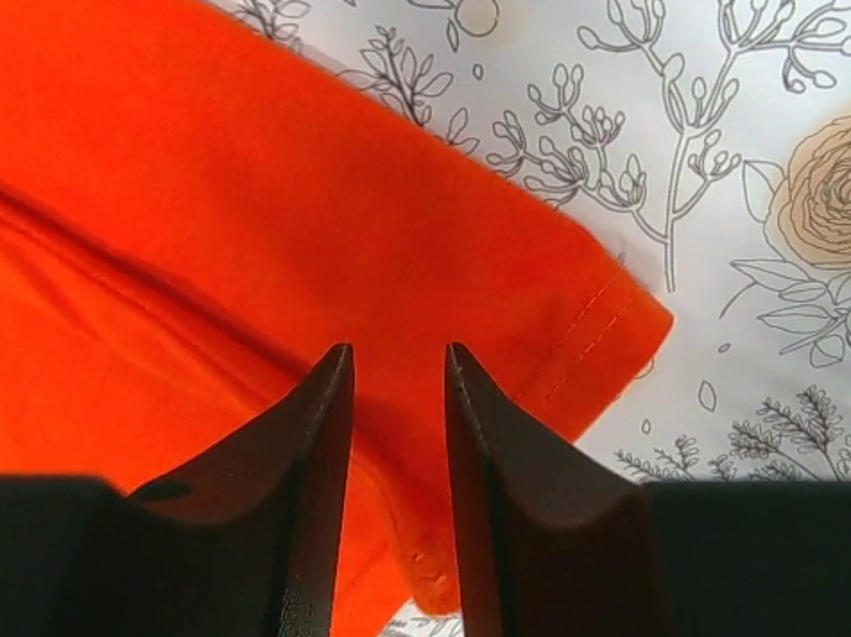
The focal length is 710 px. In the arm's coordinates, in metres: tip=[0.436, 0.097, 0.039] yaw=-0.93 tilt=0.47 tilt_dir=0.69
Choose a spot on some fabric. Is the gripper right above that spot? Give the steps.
Fabric: at (113, 213)
Spot straight below the gripper: (401, 302)
Offset right in the image ≈ -0.070 m
Offset up in the image ≈ 0.022 m
Image right, in the arm's axes = (cos(yaw), sin(yaw)) = (cos(-0.93), sin(-0.93)) = (0.598, -0.802)
Image up, in the arm's axes = (-sin(yaw), cos(yaw)) = (0.802, 0.598)
Move = offset right * image right + offset up * image up = -0.070 * (0.598, -0.802) + 0.022 * (0.802, 0.598) = (-0.024, 0.069) m
Goal = tip + move = (0.436, 0.097) + (-0.024, 0.069) = (0.412, 0.166) m
Length of the move = sqrt((-0.024)^2 + 0.069^2) = 0.073 m
Lined up (within 0.02 m)? 0.073 >= 0.02, so no
